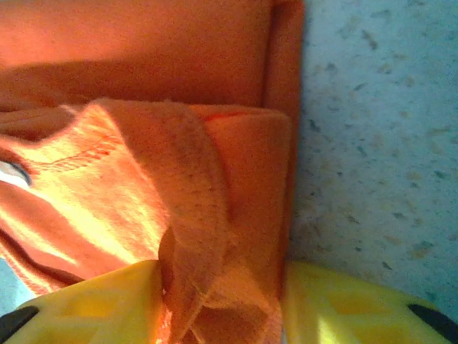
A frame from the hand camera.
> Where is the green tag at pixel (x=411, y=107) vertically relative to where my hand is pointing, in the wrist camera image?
I can't see the green tag here.
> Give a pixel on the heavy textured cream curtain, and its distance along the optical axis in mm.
No heavy textured cream curtain in view, so I can't say.
